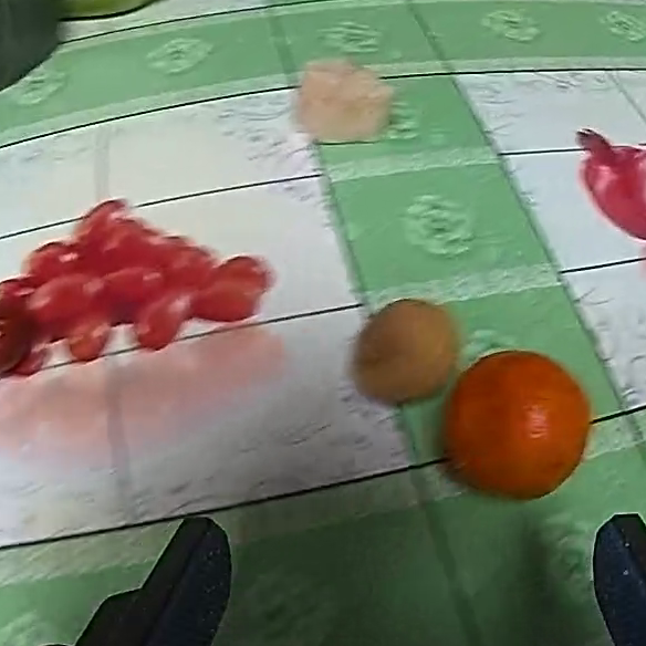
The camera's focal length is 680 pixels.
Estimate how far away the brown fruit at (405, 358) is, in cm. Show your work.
Actual size ≈ 2.4 cm
Edge pixels: (405, 299), (405, 402)
Apparent size = 402 − 299 = 103 px
Depth = focal length × actual size / apparent size = 680 × 2.4 / 103 = 15.8 cm
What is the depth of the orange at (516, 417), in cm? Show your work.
Actual size ≈ 3.1 cm
Edge pixels: (501, 495), (530, 352)
Apparent size = √((530 − 501)² + (495 − 352)²) = 146 px
Depth = focal length × actual size / apparent size = 680 × 3.1 / 146 = 14.4 cm
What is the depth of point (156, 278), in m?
0.177
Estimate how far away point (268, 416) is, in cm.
16.0
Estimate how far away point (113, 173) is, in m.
0.195
